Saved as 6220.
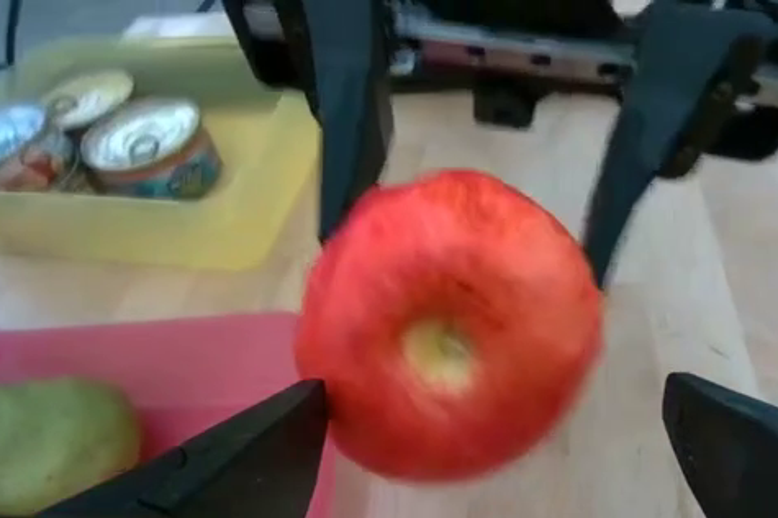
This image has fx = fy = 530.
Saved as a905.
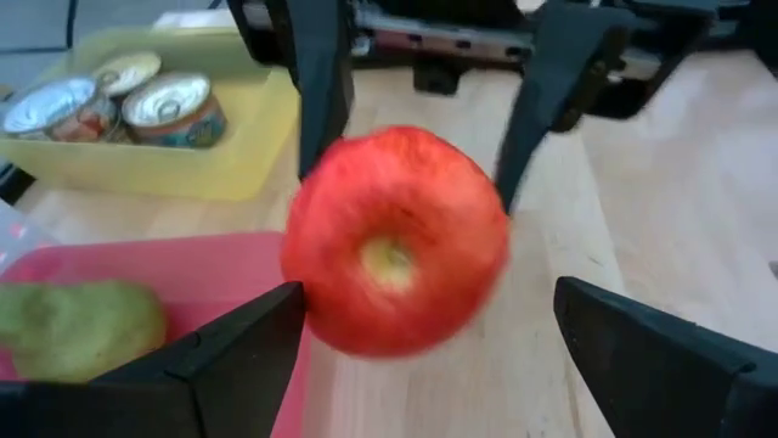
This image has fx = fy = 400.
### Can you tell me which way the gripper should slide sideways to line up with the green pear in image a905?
left

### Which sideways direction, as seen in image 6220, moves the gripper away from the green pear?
right

